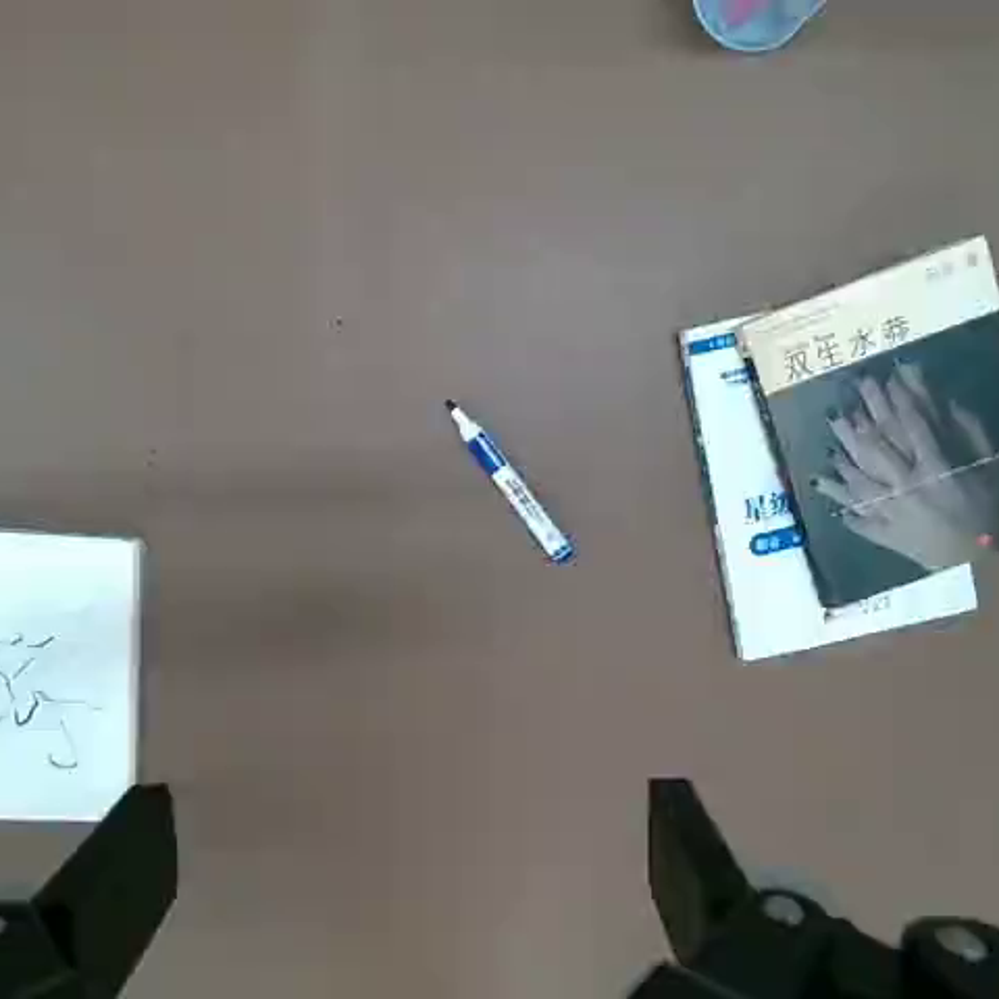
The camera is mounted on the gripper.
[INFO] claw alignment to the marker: right 0.016 m, then up 0.053 m
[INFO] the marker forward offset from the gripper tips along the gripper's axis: 0.401 m
